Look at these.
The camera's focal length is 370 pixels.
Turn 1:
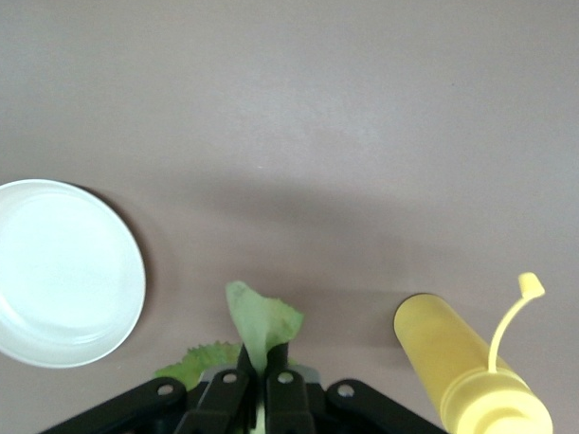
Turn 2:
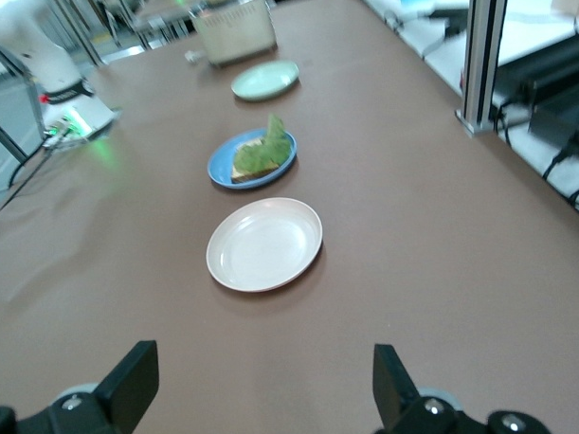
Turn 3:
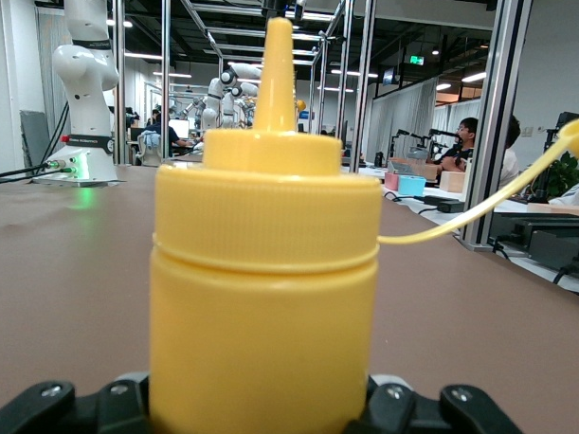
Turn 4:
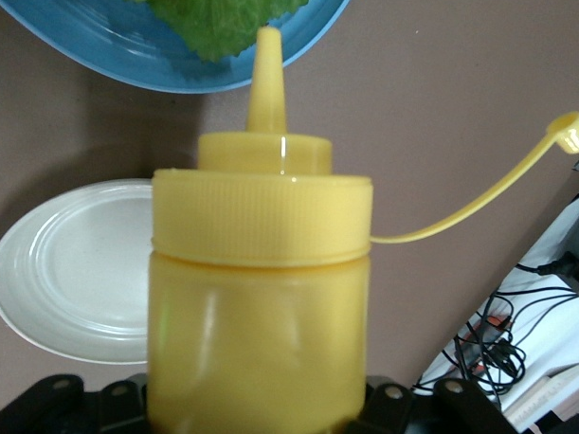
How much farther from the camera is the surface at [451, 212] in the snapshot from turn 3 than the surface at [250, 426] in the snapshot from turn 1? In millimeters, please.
1010 mm
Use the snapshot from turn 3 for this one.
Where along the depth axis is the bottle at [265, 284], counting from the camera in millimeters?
74 mm
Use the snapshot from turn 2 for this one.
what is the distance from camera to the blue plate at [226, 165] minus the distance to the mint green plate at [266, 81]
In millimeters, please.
-267 mm
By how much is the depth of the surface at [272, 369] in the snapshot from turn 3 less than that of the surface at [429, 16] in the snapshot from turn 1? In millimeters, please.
262 mm
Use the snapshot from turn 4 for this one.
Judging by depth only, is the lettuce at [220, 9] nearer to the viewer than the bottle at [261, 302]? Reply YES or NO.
NO
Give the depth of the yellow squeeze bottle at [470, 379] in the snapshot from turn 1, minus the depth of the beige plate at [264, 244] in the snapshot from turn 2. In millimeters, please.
-375 mm
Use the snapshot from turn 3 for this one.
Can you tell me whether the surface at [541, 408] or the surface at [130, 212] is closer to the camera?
The surface at [541, 408]
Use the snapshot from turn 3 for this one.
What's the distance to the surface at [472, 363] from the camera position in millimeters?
305 mm
